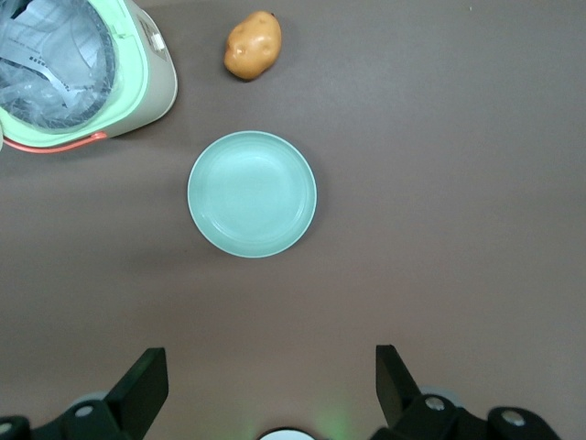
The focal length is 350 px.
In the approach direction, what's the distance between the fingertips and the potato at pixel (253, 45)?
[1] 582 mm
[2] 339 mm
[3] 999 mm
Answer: 2
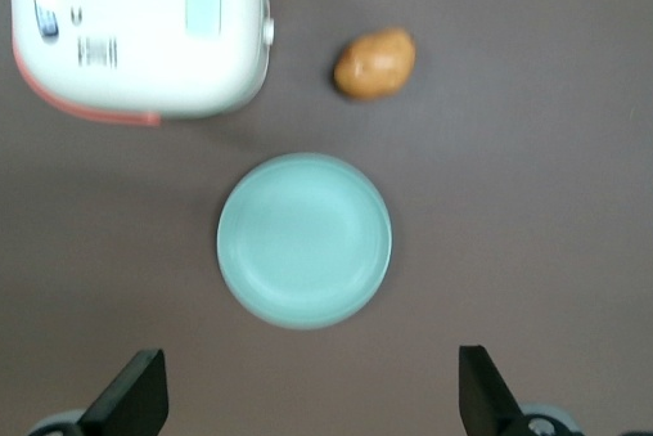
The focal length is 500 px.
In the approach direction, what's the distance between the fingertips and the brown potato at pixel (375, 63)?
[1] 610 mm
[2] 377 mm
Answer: 2
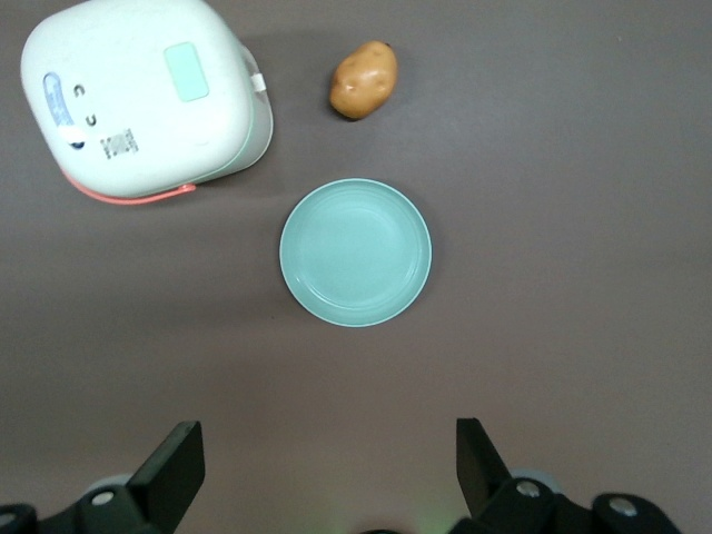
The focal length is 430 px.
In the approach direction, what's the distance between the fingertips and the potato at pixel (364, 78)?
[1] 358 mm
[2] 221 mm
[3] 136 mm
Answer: 1
